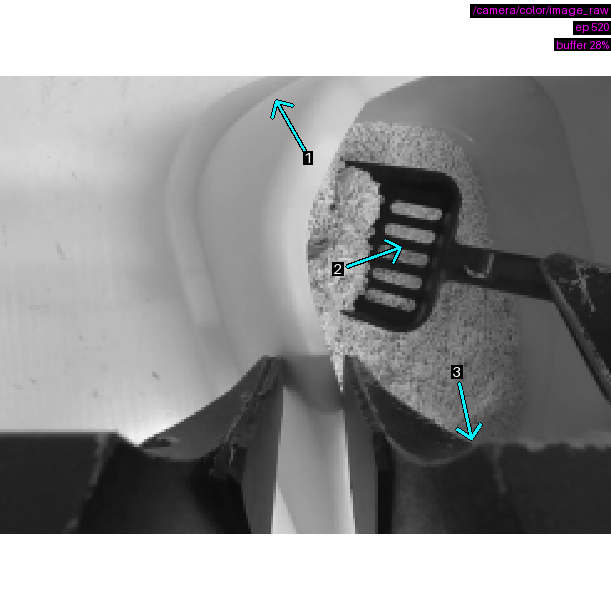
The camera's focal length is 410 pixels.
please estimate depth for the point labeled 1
6 in
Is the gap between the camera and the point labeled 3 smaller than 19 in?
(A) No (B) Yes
B
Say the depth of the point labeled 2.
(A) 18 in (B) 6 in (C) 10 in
C
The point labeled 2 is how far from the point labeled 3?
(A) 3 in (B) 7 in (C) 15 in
B
